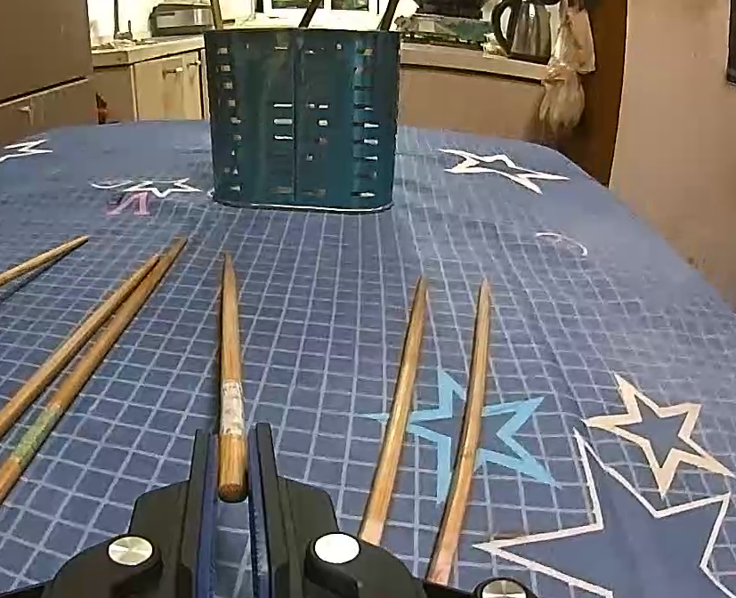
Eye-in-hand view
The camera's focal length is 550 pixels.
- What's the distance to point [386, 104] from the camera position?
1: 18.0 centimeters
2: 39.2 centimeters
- 2
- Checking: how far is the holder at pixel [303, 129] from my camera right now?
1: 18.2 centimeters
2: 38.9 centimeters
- 2
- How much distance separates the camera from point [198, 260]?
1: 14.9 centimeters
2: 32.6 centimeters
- 2
